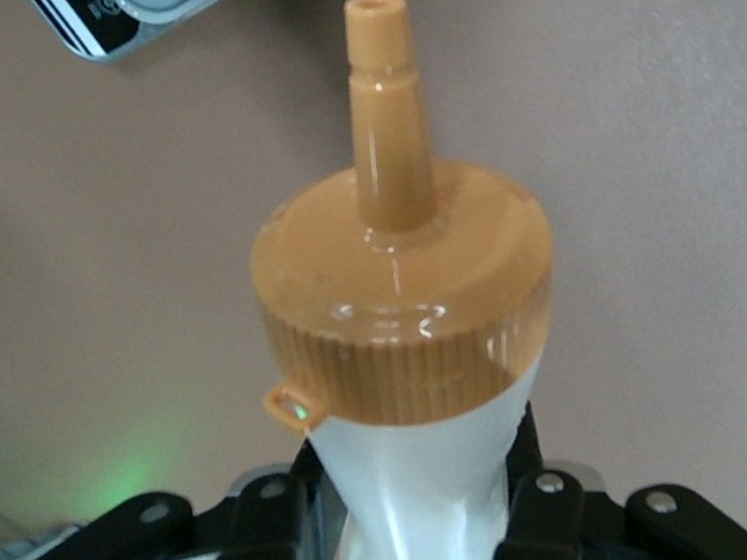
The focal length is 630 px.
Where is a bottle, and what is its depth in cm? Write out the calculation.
Location: (402, 274)
Endpoints: (256, 290), (549, 290)
Span in the image = 549 - 256 = 293 px
Actual span ≈ 4.7 cm
Distance = focal length · actual span / span in the image = 630 · 4.7 / 293 = 10.1 cm
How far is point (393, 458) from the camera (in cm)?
10.5
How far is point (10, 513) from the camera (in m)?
0.559
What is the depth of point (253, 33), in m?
0.330
